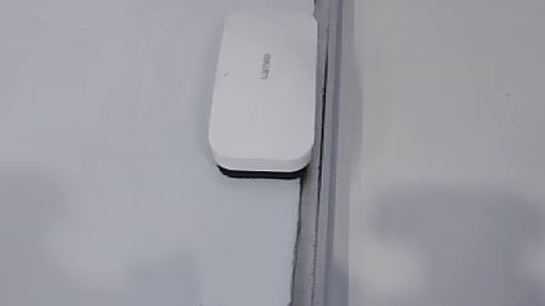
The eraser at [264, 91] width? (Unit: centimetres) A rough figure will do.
6 cm
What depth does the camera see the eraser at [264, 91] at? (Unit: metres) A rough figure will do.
0.38 m
